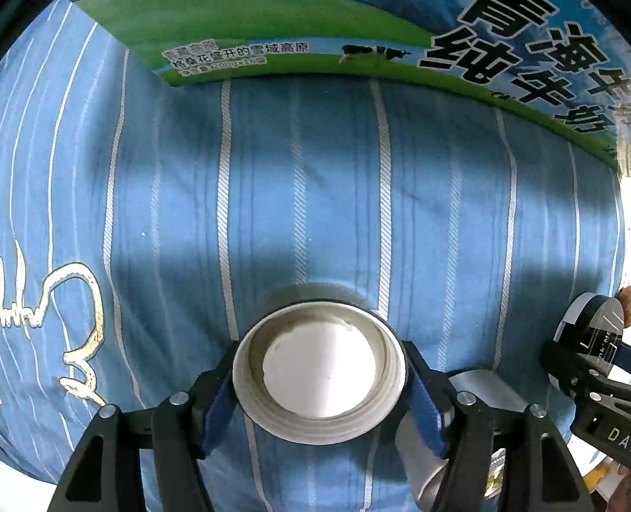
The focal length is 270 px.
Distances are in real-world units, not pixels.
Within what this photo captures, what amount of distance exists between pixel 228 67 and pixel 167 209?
0.239ft

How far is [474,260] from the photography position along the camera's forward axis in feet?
0.38

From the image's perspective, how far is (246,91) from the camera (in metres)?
0.11

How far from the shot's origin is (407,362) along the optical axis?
9.0 cm

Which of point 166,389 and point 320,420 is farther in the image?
point 166,389

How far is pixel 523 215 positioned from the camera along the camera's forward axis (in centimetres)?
11.2

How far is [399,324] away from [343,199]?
0.06 m

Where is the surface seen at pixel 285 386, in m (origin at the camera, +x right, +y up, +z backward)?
(-0.011, -0.049, -0.090)

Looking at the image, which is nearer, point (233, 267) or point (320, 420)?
point (320, 420)

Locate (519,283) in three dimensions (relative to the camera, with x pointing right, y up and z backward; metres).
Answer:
(0.114, -0.013, -0.117)

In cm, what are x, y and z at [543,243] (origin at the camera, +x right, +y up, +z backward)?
(13.3, 1.0, -11.4)

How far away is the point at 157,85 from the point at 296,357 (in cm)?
15.7

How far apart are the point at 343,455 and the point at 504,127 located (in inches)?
8.53

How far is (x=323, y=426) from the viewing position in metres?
0.09

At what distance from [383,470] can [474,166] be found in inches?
7.69

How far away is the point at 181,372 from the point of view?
12.3cm

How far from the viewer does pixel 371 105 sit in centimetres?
10.8

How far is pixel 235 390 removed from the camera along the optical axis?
8.4 centimetres

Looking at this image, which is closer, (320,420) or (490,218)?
(320,420)

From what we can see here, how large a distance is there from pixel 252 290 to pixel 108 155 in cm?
11.8

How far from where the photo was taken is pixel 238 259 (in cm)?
11.6
